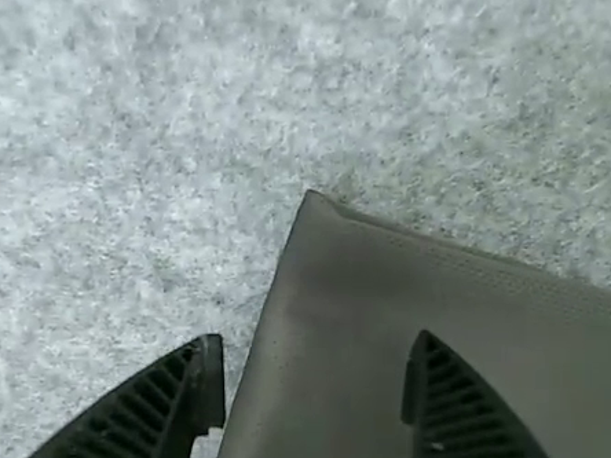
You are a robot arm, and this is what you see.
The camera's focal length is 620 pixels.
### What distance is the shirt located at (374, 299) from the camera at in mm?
155 millimeters

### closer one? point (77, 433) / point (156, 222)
point (77, 433)

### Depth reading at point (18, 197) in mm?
144 millimeters

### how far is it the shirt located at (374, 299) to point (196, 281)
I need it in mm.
45 millimeters

